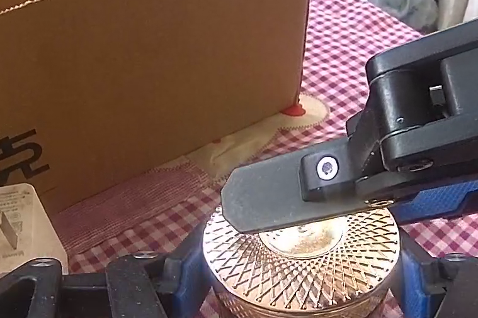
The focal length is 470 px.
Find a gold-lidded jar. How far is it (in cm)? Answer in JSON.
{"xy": [300, 291], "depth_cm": 10.4}
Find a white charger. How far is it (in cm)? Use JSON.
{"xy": [10, 229], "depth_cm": 14.4}
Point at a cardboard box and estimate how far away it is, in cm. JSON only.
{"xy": [70, 42], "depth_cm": 16.5}
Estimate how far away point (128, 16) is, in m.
0.17
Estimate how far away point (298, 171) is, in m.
0.11
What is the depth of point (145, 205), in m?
0.22
